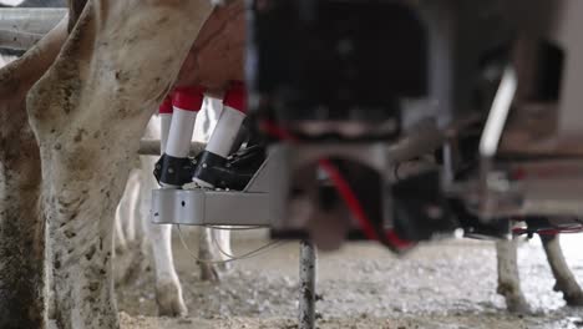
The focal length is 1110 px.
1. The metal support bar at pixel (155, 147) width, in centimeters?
4
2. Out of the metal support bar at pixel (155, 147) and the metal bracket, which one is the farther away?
metal support bar
